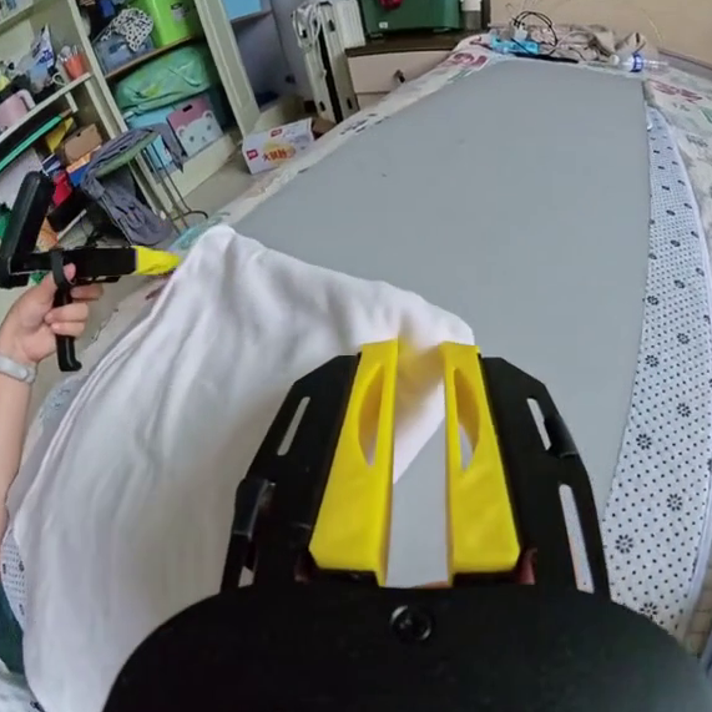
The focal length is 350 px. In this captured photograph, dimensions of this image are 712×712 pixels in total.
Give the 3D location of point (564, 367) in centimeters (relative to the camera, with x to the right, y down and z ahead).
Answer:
(13.8, 0.7, 20.7)

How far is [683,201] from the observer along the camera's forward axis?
27.9 cm

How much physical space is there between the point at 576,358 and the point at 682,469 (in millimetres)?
105

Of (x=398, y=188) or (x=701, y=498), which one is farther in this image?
(x=398, y=188)

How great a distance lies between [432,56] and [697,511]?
1.69 m

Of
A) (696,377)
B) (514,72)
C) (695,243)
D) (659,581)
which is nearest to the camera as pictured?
(659,581)

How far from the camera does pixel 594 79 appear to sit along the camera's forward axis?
0.64 metres

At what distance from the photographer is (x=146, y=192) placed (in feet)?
5.41

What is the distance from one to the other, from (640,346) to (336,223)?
1.008ft

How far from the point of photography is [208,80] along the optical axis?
65.16 inches

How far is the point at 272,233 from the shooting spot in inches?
14.84

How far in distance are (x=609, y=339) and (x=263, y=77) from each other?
9.525ft

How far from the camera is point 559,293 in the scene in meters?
0.24

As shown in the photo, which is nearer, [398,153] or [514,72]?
[398,153]

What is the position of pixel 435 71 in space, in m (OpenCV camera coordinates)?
(0.208, -0.881, 0.865)

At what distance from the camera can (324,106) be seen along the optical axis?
5.584ft

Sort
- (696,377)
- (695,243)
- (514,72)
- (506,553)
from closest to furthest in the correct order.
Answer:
(506,553) < (696,377) < (695,243) < (514,72)

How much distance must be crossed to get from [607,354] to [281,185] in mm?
504

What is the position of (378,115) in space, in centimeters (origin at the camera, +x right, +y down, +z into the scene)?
(2.9, -51.2, 65.4)

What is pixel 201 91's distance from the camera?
5.513 feet

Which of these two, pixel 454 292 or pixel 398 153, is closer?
pixel 454 292

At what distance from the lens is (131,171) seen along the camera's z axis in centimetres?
149.2

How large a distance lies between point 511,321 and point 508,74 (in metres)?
0.92
